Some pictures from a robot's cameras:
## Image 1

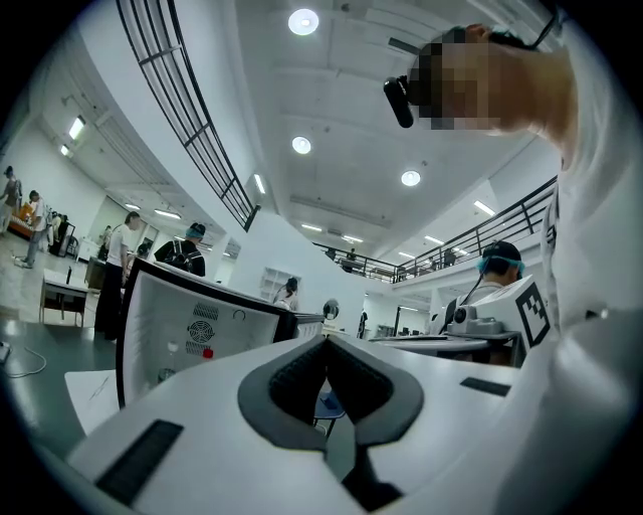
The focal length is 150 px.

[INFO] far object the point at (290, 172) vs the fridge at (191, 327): The point at (290, 172).
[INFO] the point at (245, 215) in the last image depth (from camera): 4.29 m.
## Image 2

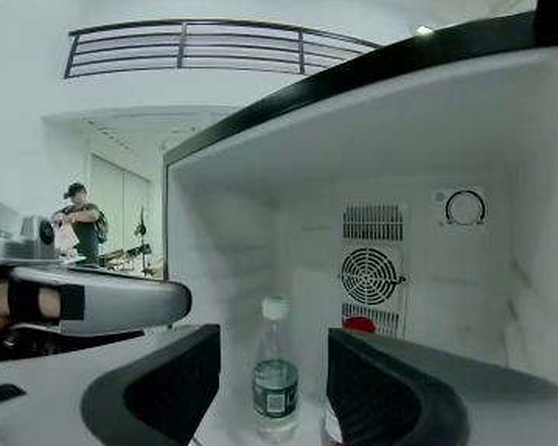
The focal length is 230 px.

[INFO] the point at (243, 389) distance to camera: 0.36 m.
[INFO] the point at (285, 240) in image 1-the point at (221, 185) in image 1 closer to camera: The point at (221, 185) in image 1.
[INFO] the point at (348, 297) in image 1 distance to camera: 4.30 m.
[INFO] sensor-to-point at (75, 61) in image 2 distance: 2.08 m.
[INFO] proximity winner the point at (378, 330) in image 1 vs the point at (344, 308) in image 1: The point at (344, 308) in image 1.
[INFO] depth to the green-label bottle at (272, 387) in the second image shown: 0.27 m.
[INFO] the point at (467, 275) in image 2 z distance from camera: 0.23 m.
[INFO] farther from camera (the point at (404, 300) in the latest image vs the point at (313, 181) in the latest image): The point at (313, 181) in the latest image.
